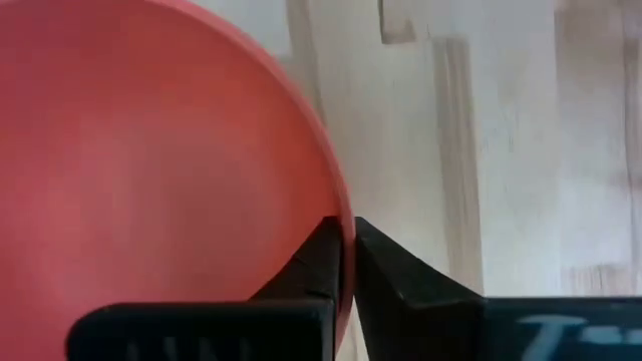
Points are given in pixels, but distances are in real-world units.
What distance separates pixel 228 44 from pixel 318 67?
65 millimetres

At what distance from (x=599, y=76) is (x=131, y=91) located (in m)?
0.216

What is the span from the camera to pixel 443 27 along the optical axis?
16.0cm

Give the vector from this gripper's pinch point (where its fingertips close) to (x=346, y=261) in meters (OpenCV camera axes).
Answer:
(-0.003, 0.004, -0.013)

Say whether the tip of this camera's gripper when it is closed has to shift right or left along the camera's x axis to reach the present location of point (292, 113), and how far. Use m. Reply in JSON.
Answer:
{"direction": "left", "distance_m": 0.020}

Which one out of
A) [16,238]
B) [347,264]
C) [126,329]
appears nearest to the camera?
[126,329]

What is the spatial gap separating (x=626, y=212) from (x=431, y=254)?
0.352 ft

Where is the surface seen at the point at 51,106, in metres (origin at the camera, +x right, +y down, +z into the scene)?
(-0.095, -0.027, 0.115)

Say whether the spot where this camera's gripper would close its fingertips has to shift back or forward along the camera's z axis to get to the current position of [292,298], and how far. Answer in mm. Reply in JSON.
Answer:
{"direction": "back", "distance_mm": 50}

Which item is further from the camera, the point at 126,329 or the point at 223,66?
the point at 223,66

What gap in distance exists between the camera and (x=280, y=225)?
0.416 ft

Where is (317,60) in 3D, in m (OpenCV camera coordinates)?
(-0.001, -0.060, 0.160)

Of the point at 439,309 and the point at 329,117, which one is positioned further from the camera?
the point at 329,117

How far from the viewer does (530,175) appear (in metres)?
0.169

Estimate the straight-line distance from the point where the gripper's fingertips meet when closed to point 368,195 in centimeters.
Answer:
6.1

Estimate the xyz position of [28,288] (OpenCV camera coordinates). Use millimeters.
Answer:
(-113, 41, 127)

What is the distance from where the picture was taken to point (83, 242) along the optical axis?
0.426ft

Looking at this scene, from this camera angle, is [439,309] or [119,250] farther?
[119,250]

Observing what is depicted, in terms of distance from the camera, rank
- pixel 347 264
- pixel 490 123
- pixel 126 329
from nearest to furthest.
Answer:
pixel 126 329, pixel 347 264, pixel 490 123

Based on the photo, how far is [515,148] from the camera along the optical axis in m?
0.168

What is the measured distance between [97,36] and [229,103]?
0.045 m

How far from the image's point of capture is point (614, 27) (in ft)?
0.535

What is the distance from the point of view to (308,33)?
0.158 m

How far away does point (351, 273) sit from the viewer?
9.5cm

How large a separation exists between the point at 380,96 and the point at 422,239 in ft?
0.251

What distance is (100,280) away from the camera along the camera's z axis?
13.2cm

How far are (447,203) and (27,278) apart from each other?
0.187m
